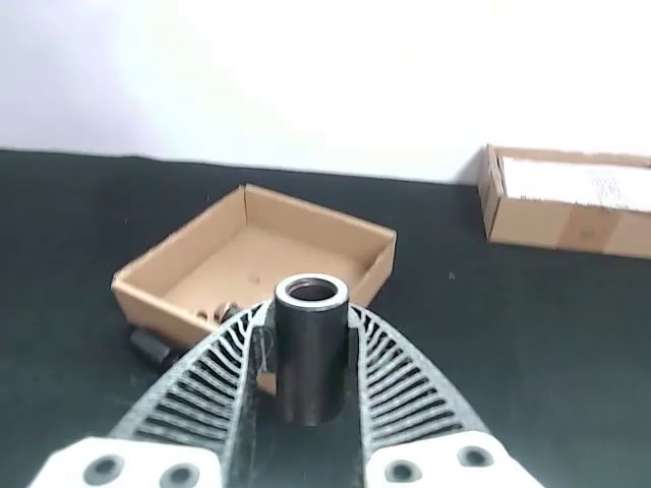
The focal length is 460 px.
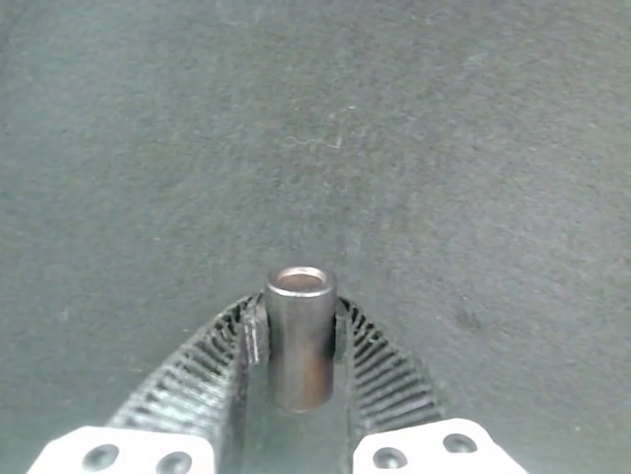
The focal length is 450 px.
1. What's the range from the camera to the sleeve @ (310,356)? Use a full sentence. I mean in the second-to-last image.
The camera is separated from the sleeve @ (310,356) by 0.118 m.
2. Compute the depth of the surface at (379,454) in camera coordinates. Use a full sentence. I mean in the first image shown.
Looking through the camera, the surface at (379,454) is about 0.076 m away.
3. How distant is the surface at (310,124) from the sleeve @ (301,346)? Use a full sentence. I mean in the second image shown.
In the real scene, the sleeve @ (301,346) and the surface at (310,124) are separated by 0.086 m, point to point.
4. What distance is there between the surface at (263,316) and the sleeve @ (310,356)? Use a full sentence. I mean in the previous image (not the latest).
The distance of the surface at (263,316) from the sleeve @ (310,356) is about 0.016 m.
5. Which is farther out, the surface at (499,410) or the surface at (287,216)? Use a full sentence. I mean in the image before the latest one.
Between the surface at (499,410) and the surface at (287,216), the greater distance from the camera belongs to the surface at (287,216).
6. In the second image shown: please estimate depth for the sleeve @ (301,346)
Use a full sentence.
The distance between the camera and the sleeve @ (301,346) comes out to 0.120 m.
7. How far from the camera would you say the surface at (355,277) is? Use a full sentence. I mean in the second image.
From the lens, the surface at (355,277) is about 0.161 m away.
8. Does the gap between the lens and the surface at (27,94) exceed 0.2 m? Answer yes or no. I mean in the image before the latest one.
yes
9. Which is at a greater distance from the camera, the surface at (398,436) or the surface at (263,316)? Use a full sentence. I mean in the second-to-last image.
As for the surface at (398,436) and the surface at (263,316), the farther away is the surface at (263,316).
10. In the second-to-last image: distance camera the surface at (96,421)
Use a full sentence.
In camera coordinates, the surface at (96,421) has a depth of 0.302 m.
